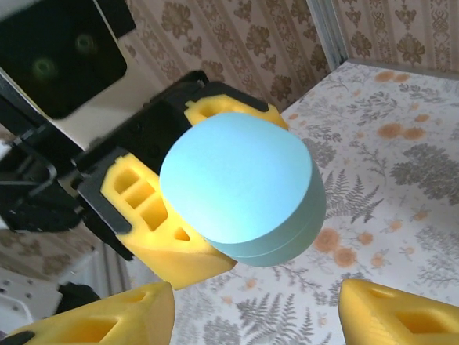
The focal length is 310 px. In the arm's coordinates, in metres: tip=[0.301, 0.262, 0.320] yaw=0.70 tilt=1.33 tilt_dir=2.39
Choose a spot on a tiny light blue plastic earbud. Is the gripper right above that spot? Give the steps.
Tiny light blue plastic earbud: at (239, 176)
Going straight down, the gripper lands at: (256, 295)
Error right in the image ≈ 0.011 m (measured parallel to the ground, though from here the point appears left of the landing spot)
Error up in the image ≈ 0.015 m
Image right, in the arm's axes = (cos(yaw), sin(yaw)) = (cos(0.70), sin(0.70)) = (0.765, 0.644)
Image up, in the arm's axes = (-sin(yaw), cos(yaw)) = (-0.644, 0.765)
Move = error right · image right + error up · image up = 0.011 · (0.765, 0.644) + 0.015 · (-0.644, 0.765) = (-0.001, 0.019) m
Target = tip + move = (0.301, 0.262) + (-0.001, 0.019) = (0.300, 0.281) m
Length of the move = √((-0.001)² + 0.019²) = 0.019 m
Lined up (within 0.02 m)? 0.019 < 0.02, so yes
